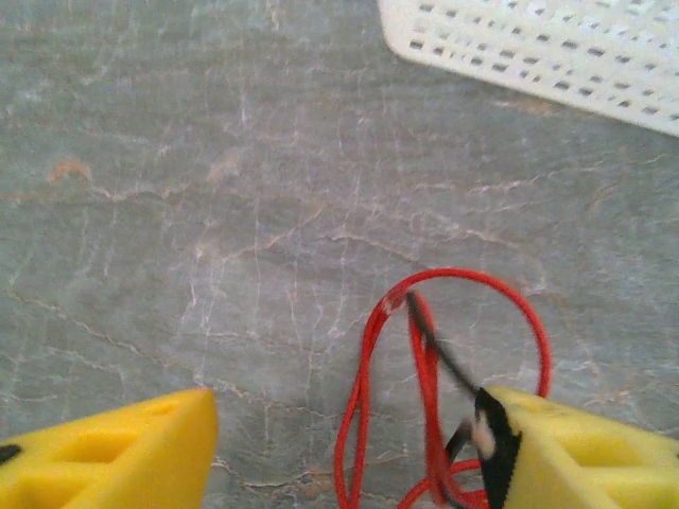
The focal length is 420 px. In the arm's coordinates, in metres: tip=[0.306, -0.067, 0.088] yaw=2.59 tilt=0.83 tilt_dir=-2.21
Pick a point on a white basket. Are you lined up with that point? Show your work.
White basket: pixel (602, 57)
Going straight down, the gripper lands at: (325, 414)
Offset right in the picture ≈ 0.114 m
Offset up in the picture ≈ 0.138 m
Picture right, in the arm's axes = (cos(yaw), sin(yaw)) = (cos(2.59), sin(2.59)) = (-0.852, 0.524)
Picture up, in the arm's axes = (-sin(yaw), cos(yaw)) = (-0.524, -0.852)
Move = offset right × picture right + offset up × picture up = 0.114 × (-0.852, 0.524) + 0.138 × (-0.524, -0.852) = (-0.169, -0.058) m
New position = tip + move = (0.306, -0.067) + (-0.169, -0.058) = (0.137, -0.125) m
Distance to move = √((-0.169)² + (-0.058)²) = 0.179 m
Lined up (within 0.02 m)? 0.179 ≥ 0.02, so no
